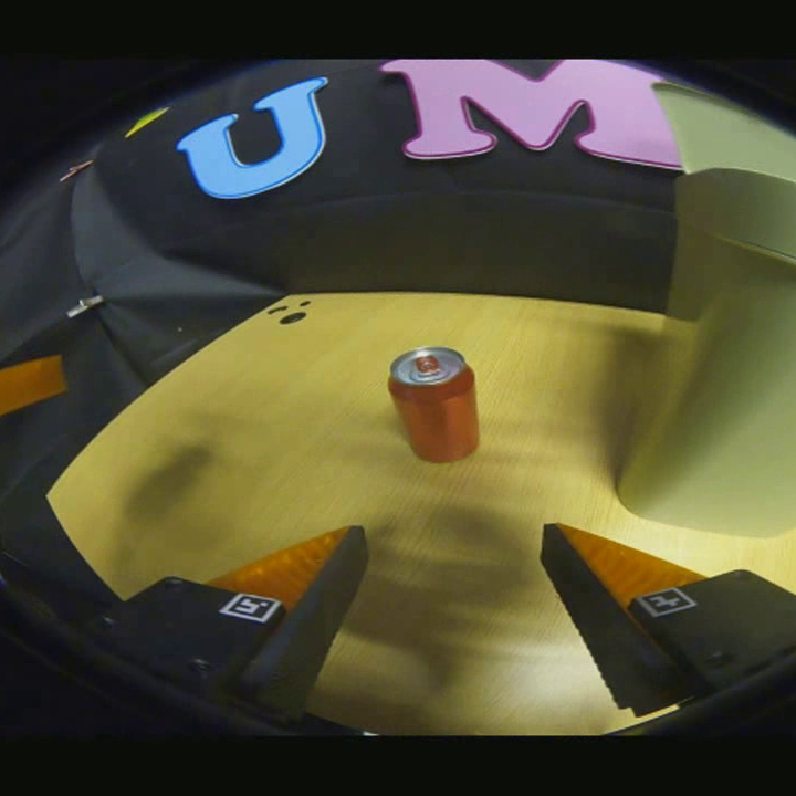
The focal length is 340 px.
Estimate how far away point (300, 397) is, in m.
0.384
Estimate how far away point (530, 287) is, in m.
0.512
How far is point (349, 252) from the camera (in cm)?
52.0
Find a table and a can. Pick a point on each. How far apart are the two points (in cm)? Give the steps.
Table: pixel (271, 398), depth ≈ 38.8 cm
Can: pixel (435, 406), depth ≈ 24.3 cm
Difference in the image plane ≈ 22.0 cm
Depth difference = 38.8 - 24.3 = 14.5 cm
Distance = √(difference in the image plane² + depth difference²) = √(22.0² + 14.5²) = 26.3 cm
